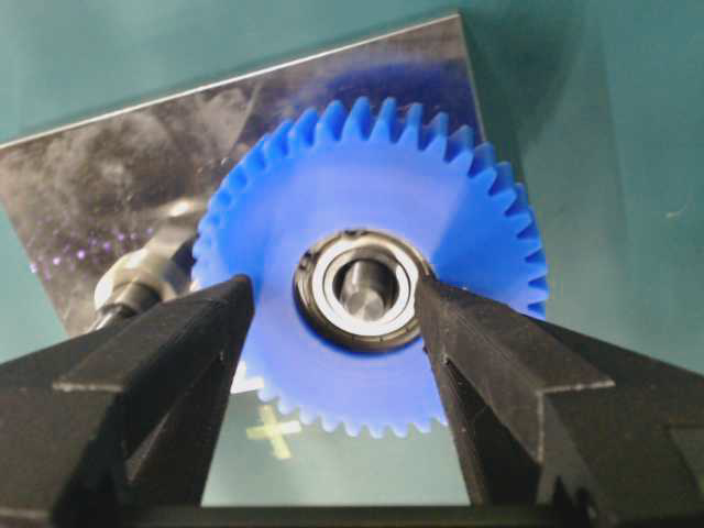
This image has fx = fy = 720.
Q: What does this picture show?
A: Two dark gripper fingers are around a blue toothed gear with a metal bearing at its centre, above a shiny metal plate on a green surface.
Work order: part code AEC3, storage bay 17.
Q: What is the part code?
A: AEC3
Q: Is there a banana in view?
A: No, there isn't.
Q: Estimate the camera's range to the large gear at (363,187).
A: 154mm
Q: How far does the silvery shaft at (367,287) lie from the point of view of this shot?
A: 165mm
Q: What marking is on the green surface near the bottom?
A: There is a pale yellowish cross-shaped mark.
